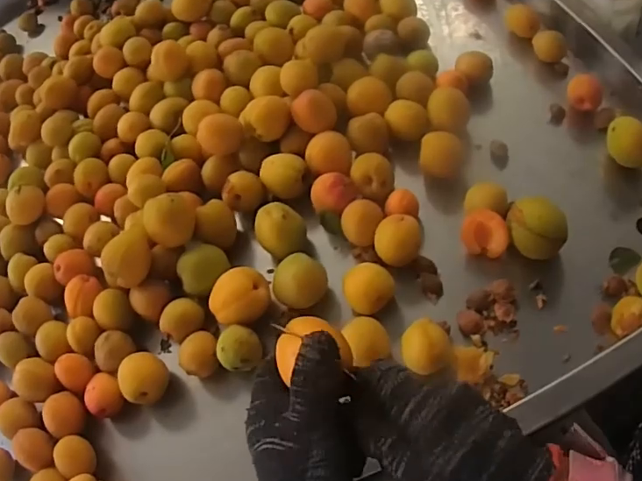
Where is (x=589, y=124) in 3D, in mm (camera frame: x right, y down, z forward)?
(289, -128, 516)

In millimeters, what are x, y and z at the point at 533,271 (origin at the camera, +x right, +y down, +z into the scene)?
(198, 25, 473)

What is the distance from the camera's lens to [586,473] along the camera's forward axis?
0.259 meters

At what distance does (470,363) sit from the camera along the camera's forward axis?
40.7 centimetres

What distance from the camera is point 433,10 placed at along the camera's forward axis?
0.612 metres

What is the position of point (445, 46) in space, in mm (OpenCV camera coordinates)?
(147, -223, 582)

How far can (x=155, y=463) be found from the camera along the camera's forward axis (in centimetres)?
44.0

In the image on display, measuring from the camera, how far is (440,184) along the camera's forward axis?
20.76 inches

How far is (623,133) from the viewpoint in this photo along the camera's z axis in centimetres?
45.4

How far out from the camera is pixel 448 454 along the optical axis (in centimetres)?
26.4

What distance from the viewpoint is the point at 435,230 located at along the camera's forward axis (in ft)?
1.748

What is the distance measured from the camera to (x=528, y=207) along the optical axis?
16.76 inches
